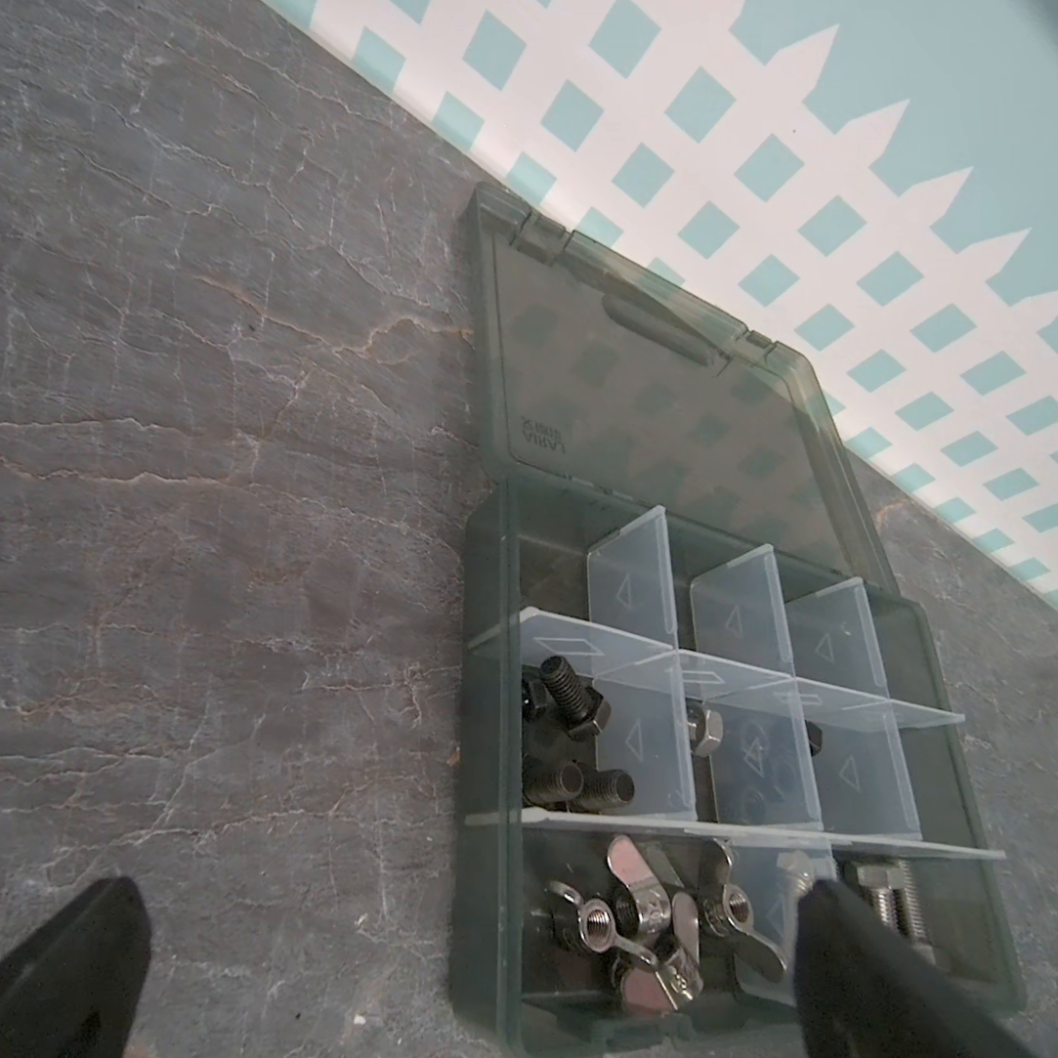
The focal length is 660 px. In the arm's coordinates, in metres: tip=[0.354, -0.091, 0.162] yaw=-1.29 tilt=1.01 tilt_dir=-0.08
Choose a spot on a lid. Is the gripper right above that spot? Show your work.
Lid: at (648, 402)
Spot straight below the gripper: (227, 903)
Error right in the image ≈ 0.219 m
Error up in the image ≈ 0.261 m
Image right, in the arm's axes = (cos(yaw), sin(yaw)) = (cos(-1.29), sin(-1.29)) = (0.277, -0.961)
Image up, in the arm's axes = (-sin(yaw), cos(yaw)) = (0.961, 0.277)
Move = error right × image right + error up × image up = 0.219 × (0.277, -0.961) + 0.261 × (0.961, 0.277) = (0.311, -0.138) m
Goal = tip + move = (0.354, -0.091) + (0.311, -0.138) = (0.665, -0.229) m
Distance to move = √(0.311² + (-0.138)²) = 0.340 m
Lined up (within 0.02 m)? 0.340 ≥ 0.02, so no
